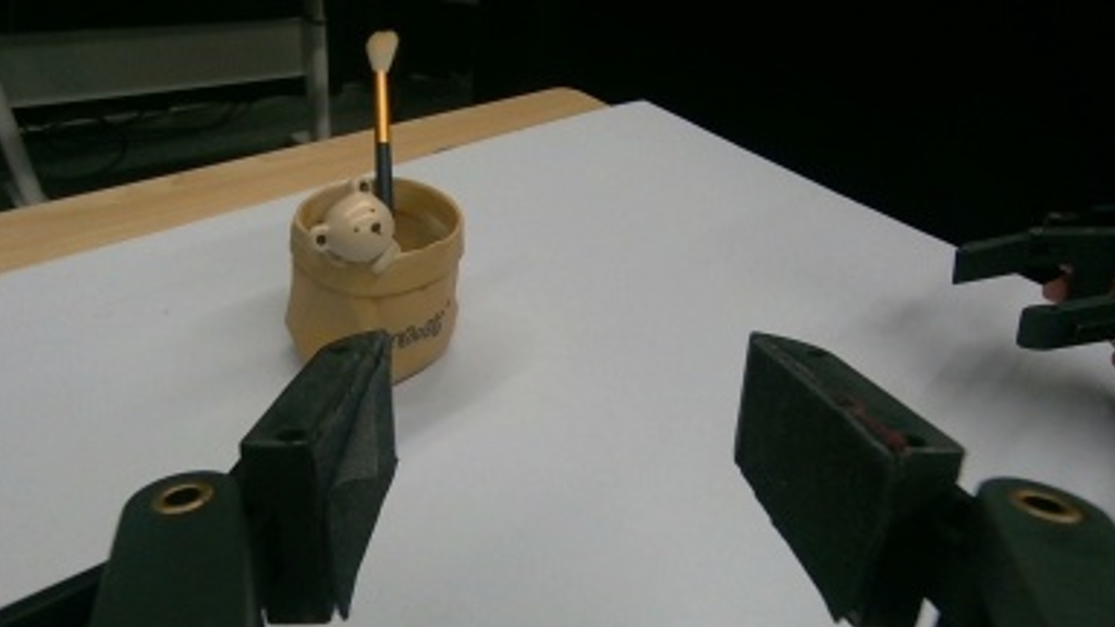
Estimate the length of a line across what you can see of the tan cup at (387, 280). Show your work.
True size: about 7.3 cm
Opposite edges: (295, 277), (455, 283)
Apparent size = sqrt((455 - 295)^2 + (283 - 277)^2) = 160 px
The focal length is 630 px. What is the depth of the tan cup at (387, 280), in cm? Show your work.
Distance from the camera = focal length * true size / apparent size = 630 * 7.3 / 160 = 28.7 cm
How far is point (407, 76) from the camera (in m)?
2.463
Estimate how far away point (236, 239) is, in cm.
39.1
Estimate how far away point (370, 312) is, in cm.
27.7
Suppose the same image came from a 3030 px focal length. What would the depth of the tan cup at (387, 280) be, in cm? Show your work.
Distance from the camera = focal length * true size / apparent size = 3030 * 7.3 / 160 = 138.2 cm
